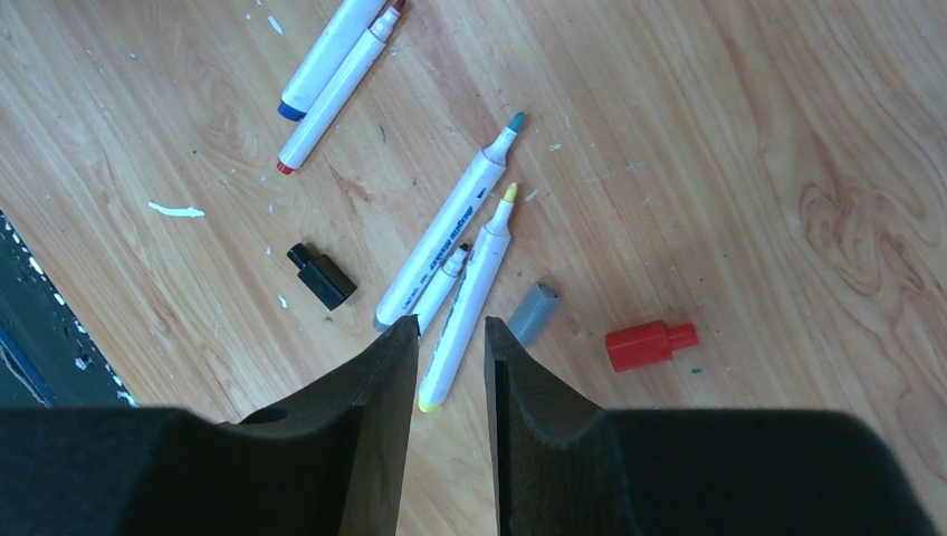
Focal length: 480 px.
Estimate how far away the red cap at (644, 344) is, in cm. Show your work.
Real size: about 3.3 cm
Edges: (609, 353), (696, 332)
Size in the image = sqrt((696 - 609)^2 + (353 - 332)^2) = 89 px
Distance from the camera = focal length * real size / size in the image = 480 * 3.3 / 89 = 17.8 cm
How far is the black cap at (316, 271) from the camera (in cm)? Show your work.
Real size: about 3.4 cm
Edges: (293, 247), (344, 300)
Size in the image = sqrt((344 - 293)^2 + (300 - 247)^2) = 74 px
Distance from the camera = focal length * real size / size in the image = 480 * 3.4 / 74 = 22.1 cm
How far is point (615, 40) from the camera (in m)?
0.169
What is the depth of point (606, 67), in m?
0.172
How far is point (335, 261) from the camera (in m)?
0.224
